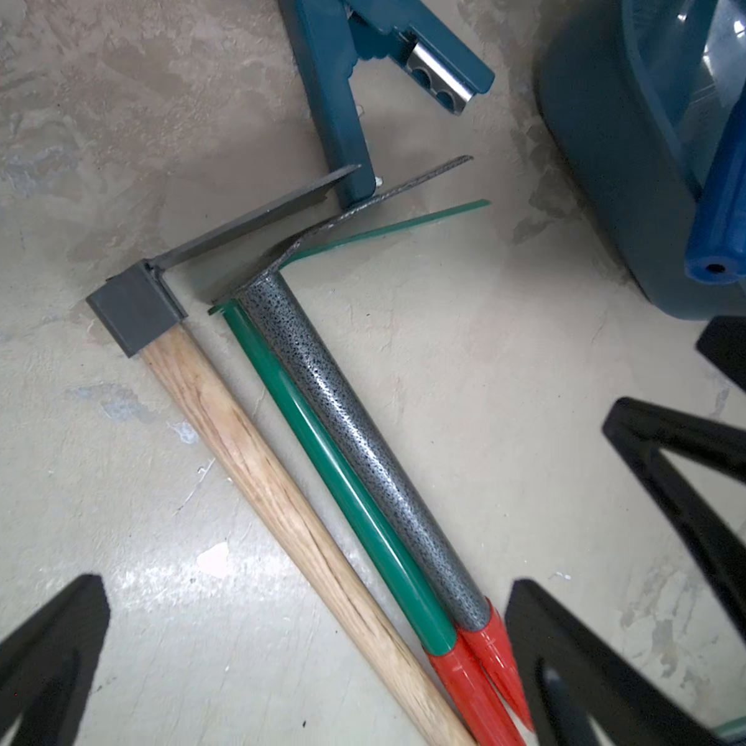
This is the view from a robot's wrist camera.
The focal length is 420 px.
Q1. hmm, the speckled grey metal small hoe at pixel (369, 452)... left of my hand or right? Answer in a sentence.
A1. In the photo, the speckled grey metal small hoe at pixel (369, 452) is found to the right of the gripper.

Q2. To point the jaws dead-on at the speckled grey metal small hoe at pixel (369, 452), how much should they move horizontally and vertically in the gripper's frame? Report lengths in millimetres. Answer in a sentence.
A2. To line the gripper up with the speckled grey metal small hoe at pixel (369, 452) in its own frame, it should move 27 millimetres right and 38 millimetres down.

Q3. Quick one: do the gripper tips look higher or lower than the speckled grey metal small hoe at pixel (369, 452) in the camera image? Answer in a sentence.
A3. In the camera image, the gripper tips appear lower than the speckled grey metal small hoe at pixel (369, 452).

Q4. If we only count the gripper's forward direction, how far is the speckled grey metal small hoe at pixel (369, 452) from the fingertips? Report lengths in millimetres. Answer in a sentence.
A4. Only counting the approach direction, the speckled grey metal small hoe at pixel (369, 452) is forward of the fingertip plane by 98 millimetres.

